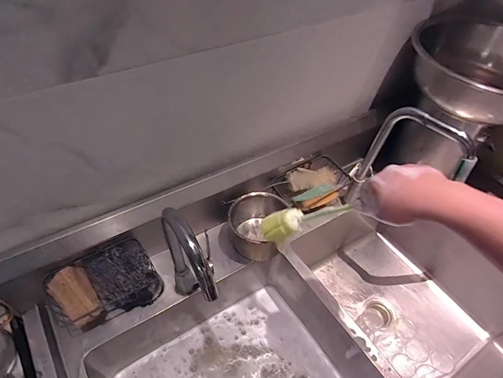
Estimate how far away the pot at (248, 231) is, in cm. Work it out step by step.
Opposite edges: (257, 191), (257, 261)
True size ≈ 17.8 cm
Apparent size = 261 - 191 = 70 px
Focal length ≈ 310 px
Depth = focal length × true size / apparent size = 310 × 17.8 / 70 = 78.8 cm
